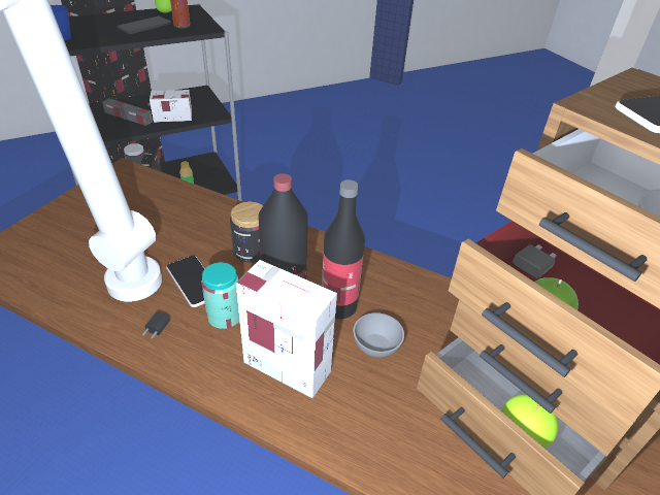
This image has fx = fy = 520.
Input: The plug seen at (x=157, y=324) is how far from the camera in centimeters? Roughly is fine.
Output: 99 cm
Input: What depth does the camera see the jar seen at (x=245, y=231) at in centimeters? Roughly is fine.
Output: 110 cm
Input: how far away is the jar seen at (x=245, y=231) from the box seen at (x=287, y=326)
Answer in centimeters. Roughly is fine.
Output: 34 cm
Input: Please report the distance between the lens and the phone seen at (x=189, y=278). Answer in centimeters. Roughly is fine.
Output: 111 cm
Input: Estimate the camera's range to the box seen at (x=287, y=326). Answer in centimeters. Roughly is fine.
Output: 82 cm
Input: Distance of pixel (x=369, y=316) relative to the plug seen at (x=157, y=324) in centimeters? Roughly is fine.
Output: 41 cm
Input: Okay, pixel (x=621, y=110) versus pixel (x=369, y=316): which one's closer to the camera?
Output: pixel (x=621, y=110)
